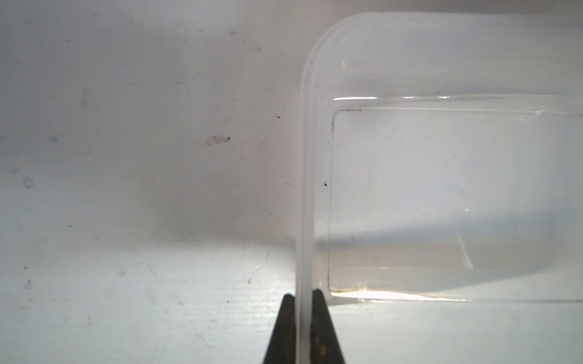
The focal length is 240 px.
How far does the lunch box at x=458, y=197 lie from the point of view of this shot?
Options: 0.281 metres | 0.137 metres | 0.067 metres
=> 0.137 metres
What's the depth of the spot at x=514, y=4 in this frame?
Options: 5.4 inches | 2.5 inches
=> 5.4 inches
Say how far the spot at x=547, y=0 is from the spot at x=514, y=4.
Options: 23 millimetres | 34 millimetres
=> 23 millimetres
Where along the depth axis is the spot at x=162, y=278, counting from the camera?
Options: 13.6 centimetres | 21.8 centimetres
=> 13.6 centimetres
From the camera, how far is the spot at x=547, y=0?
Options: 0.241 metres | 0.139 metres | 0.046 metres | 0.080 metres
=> 0.139 metres
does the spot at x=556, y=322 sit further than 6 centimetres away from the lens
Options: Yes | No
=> Yes
